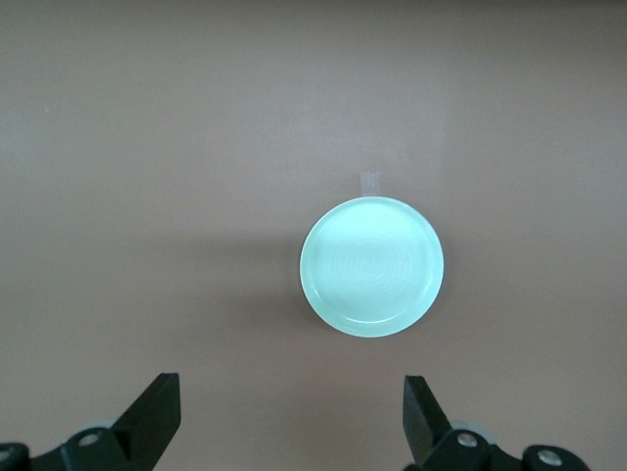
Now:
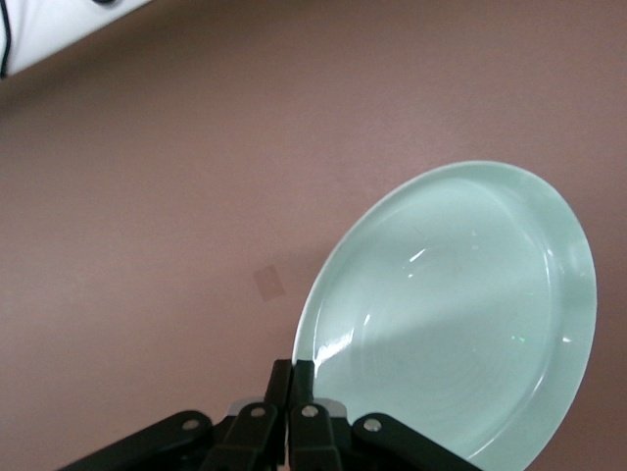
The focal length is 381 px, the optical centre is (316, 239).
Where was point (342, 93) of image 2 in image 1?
[466, 71]
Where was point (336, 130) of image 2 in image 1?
[454, 93]
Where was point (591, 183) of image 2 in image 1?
[581, 179]
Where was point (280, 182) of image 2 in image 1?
[405, 113]
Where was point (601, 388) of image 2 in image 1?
[544, 295]
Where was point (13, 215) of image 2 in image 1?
[161, 58]
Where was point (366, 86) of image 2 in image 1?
[483, 73]
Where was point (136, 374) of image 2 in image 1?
[236, 221]
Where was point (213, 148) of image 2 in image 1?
[364, 71]
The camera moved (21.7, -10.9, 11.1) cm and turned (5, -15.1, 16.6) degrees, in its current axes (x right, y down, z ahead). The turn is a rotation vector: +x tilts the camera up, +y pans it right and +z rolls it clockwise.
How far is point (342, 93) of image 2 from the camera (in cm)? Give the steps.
In image 1: (466, 71)
Lens distortion: small
Corrected for the turn = (466, 71) rotated by (-5, 15.1, -16.6) degrees = (529, 36)
Shift in x = 529 - 342 = 187 px
Pixels from centre = 529 - 316 = 213 px
Depth = (focal length · move right - pixels from centre · move ahead) / shift = (381 · 21.7 - 213 · 11.1) / 187 = (8267.7 - 2364.3) / 187 = 5903.4 / 187 = 31.6 cm
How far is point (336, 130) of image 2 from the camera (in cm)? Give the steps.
In image 1: (454, 93)
Lens distortion: small
Corrected for the turn = (454, 93) rotated by (-5, 15.1, -16.6) degrees = (523, 63)
Shift in x = 523 - 336 = 187 px
Pixels from centre = 523 - 316 = 207 px
Depth = (focal length · move right - pixels from centre · move ahead) / shift = (381 · 21.7 - 207 · 11.1) / 187 = (8267.7 - 2297.7) / 187 = 5970 / 187 = 31.9 cm
